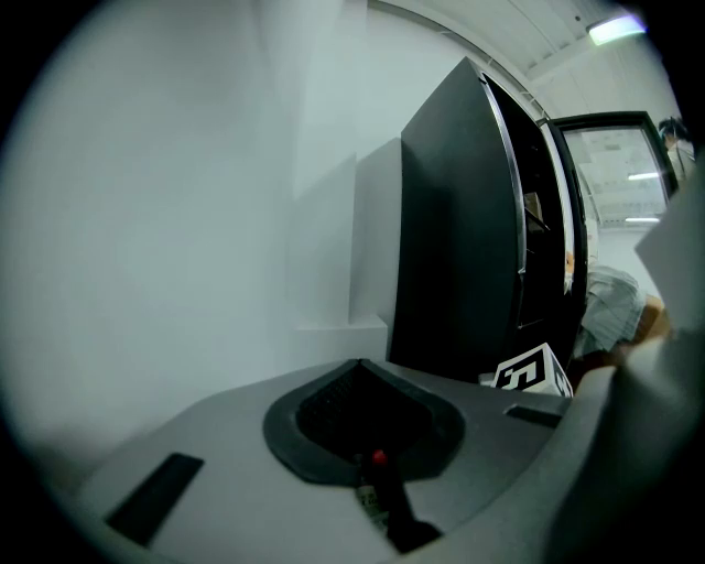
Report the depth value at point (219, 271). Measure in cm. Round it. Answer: 33 centimeters.
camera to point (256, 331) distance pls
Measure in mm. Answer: 368 millimeters.
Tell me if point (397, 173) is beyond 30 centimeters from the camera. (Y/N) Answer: Y.
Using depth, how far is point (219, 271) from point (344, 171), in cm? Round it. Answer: 40 centimeters.
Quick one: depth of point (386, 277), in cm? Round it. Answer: 52 centimeters.
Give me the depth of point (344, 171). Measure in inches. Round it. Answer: 15 inches.
